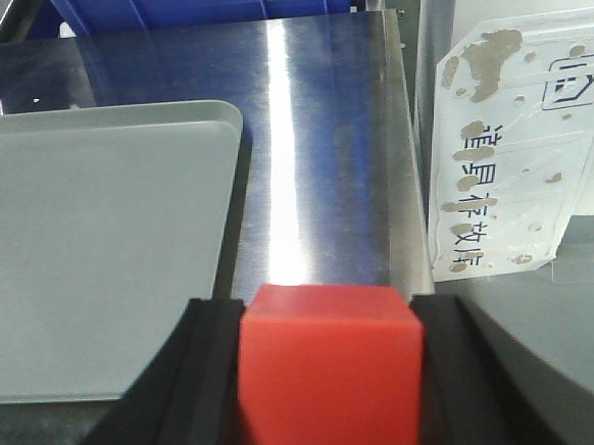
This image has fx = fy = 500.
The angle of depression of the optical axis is 51 deg.
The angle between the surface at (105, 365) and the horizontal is 3 deg.
